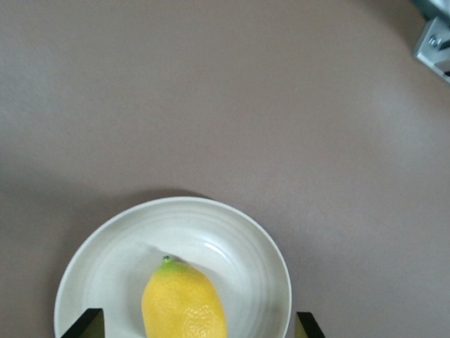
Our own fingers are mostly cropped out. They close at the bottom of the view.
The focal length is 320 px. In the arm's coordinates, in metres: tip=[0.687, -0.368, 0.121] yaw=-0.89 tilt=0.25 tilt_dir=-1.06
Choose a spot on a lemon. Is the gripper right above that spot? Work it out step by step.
Lemon: at (185, 314)
Spot straight below the gripper: (180, 275)
Offset right in the picture ~ 0.000 m
Offset up in the picture ~ -0.023 m
Picture right, in the arm's axes = (cos(yaw), sin(yaw)) = (cos(-0.89), sin(-0.89)) = (0.629, -0.777)
Picture up, in the arm's axes = (-sin(yaw), cos(yaw)) = (0.777, 0.629)
Move = offset right * picture right + offset up * picture up = 0.000 * (0.629, -0.777) + (-0.023) * (0.777, 0.629) = (-0.018, -0.014) m
Goal = tip + move = (0.687, -0.368) + (-0.018, -0.014) = (0.669, -0.382) m
Length of the move = sqrt((-0.018)**2 + (-0.014)**2) = 0.023 m
Lined up (within 0.02 m)? 0.023 >= 0.02, so no
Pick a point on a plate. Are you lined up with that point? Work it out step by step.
Plate: at (235, 238)
Spot straight below the gripper: (180, 275)
Offset right in the picture ~ 0.052 m
Offset up in the picture ~ 0.016 m
Picture right, in the arm's axes = (cos(yaw), sin(yaw)) = (cos(-0.89), sin(-0.89)) = (0.629, -0.777)
Picture up, in the arm's axes = (-sin(yaw), cos(yaw)) = (0.777, 0.629)
Move = offset right * picture right + offset up * picture up = 0.052 * (0.629, -0.777) + 0.016 * (0.777, 0.629) = (0.045, -0.030) m
Goal = tip + move = (0.687, -0.368) + (0.045, -0.030) = (0.732, -0.398) m
Length of the move = sqrt(0.045**2 + (-0.030)**2) = 0.054 m
Lined up (within 0.02 m)? 0.054 >= 0.02, so no
